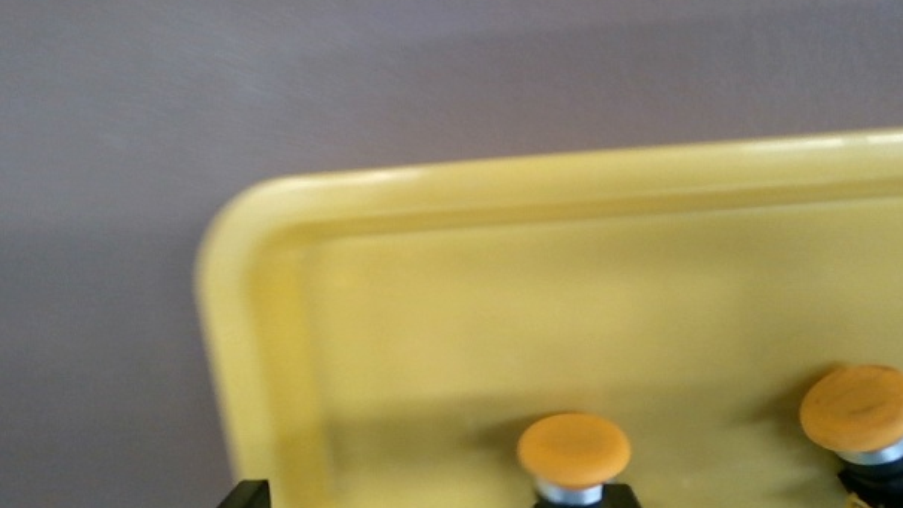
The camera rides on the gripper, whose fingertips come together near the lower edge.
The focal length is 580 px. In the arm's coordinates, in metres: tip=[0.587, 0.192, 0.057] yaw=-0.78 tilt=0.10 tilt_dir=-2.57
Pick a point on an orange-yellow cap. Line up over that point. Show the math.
Orange-yellow cap: at (574, 449)
Going straight down, the gripper lands at: (454, 411)
Gap right in the image ≈ 0.044 m
Gap up in the image ≈ -0.006 m
Image right, in the arm's axes = (cos(yaw), sin(yaw)) = (cos(-0.78), sin(-0.78)) = (0.711, -0.703)
Image up, in the arm's axes = (-sin(yaw), cos(yaw)) = (0.703, 0.711)
Move = gap right × image right + gap up × image up = 0.044 × (0.711, -0.703) + (-0.006) × (0.703, 0.711) = (0.027, -0.035) m
New position = tip + move = (0.587, 0.192) + (0.027, -0.035) = (0.614, 0.157) m
Length of the move = √(0.027² + (-0.035)²) = 0.044 m
Lined up before the move (within 0.02 m)? 0.044 ≥ 0.02, so no
